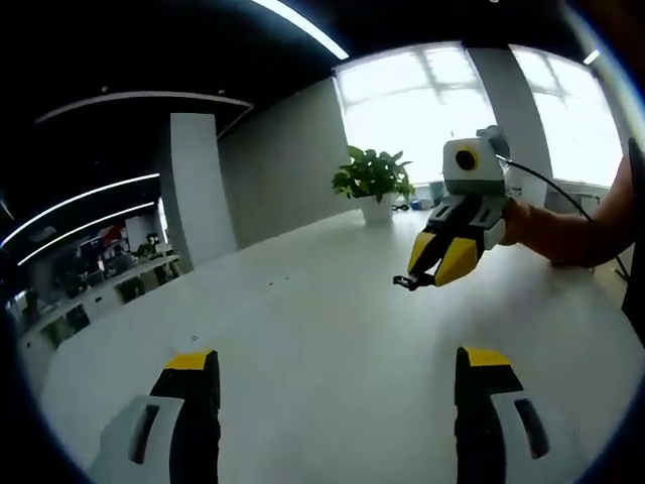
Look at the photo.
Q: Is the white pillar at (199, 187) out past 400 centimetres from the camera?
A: no
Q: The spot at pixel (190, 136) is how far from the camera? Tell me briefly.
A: The depth of the spot at pixel (190, 136) is 191.6 centimetres.
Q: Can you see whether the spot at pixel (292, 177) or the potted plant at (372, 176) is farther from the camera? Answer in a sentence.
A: Of the spot at pixel (292, 177) and the potted plant at (372, 176), the one with the larger depth is the spot at pixel (292, 177).
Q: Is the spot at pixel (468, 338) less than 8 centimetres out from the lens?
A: no
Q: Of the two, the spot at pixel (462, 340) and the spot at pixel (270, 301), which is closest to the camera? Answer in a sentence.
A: Looking at the spot at pixel (462, 340) and the spot at pixel (270, 301), the camera sits closer to the spot at pixel (462, 340).
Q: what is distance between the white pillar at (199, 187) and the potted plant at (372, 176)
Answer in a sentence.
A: Going straight from the white pillar at (199, 187) to the potted plant at (372, 176) covers 224.3 centimetres.
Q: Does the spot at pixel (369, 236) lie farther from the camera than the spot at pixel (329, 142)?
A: no
